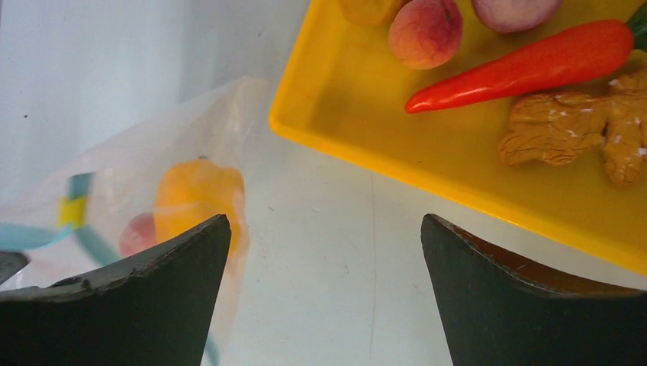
To be in line with the carrot @ (578, 55), the fingertips should slide 200mm right.
The yellow tray @ (346, 88) is positioned to the gripper's right.
The axial distance from the jaws to the yellow tray @ (346, 88) is 227mm.
The axial distance from the jaws to the carrot @ (578, 55) is 161mm.
